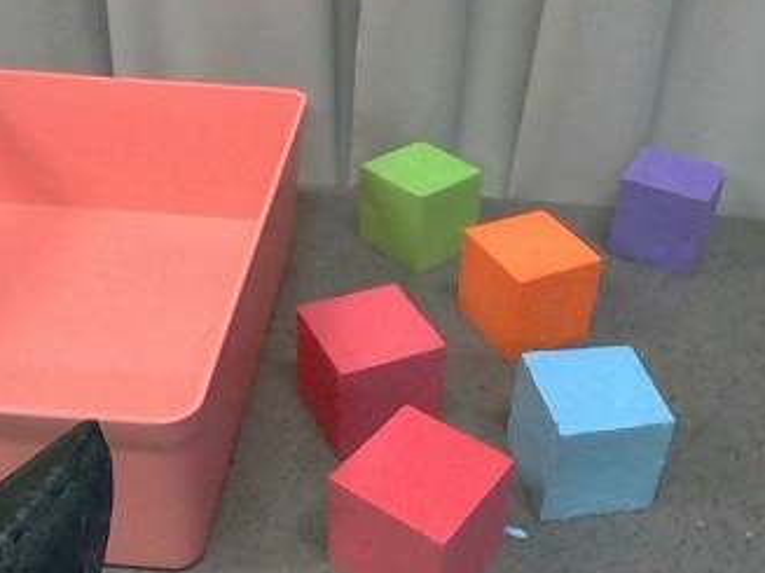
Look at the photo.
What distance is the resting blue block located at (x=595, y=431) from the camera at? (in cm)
It's roughly 42.9 cm from the lens.
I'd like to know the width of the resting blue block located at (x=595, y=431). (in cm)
About 8.5 cm across.
